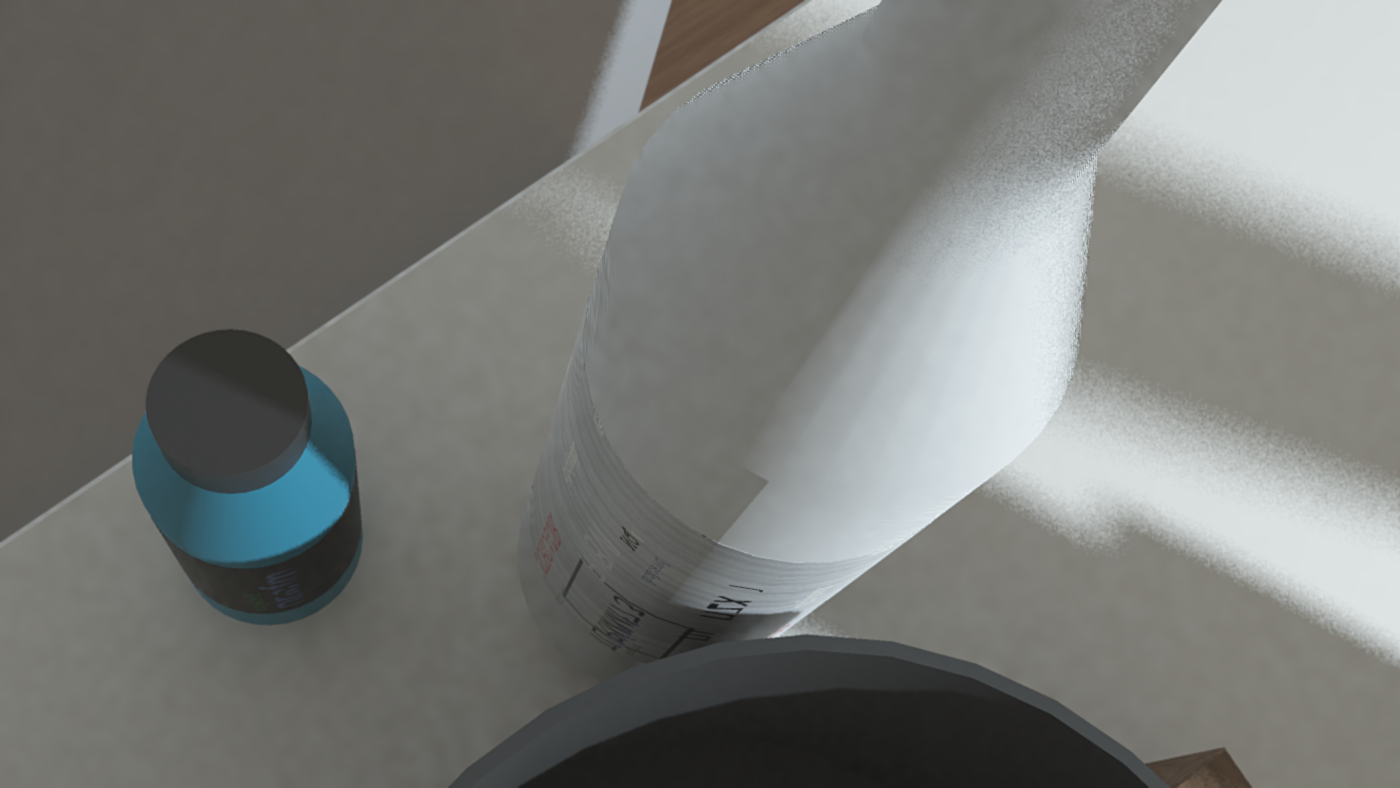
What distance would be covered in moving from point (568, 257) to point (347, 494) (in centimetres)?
13.0

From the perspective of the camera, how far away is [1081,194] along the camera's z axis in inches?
6.85

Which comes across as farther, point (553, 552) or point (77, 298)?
point (77, 298)

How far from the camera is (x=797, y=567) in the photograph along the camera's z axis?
0.241 metres

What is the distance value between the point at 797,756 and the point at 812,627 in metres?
0.036

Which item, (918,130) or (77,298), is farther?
(77,298)

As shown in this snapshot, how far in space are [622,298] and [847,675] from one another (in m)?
0.118

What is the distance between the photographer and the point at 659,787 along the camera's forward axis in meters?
0.363

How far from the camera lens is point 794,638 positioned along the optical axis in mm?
269

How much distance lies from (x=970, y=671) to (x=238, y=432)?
0.149 metres

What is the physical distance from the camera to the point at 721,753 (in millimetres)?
369

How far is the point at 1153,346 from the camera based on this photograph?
0.445 meters

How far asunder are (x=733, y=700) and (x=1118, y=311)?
8.00 inches

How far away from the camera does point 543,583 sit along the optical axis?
13.50 inches

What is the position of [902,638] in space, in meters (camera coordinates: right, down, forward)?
(0.057, 0.069, 0.395)

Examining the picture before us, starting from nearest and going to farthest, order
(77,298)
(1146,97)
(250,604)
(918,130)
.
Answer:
(918,130) → (250,604) → (1146,97) → (77,298)

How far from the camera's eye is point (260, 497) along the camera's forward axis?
283 mm

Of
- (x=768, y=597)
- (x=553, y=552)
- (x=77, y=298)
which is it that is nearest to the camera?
(x=768, y=597)

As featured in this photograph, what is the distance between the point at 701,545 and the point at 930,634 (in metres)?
0.174

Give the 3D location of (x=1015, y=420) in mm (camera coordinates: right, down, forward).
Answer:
(46, 4, 203)

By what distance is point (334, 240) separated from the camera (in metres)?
0.997

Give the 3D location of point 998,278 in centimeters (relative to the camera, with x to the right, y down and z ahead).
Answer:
(3.7, -1.4, 17.5)
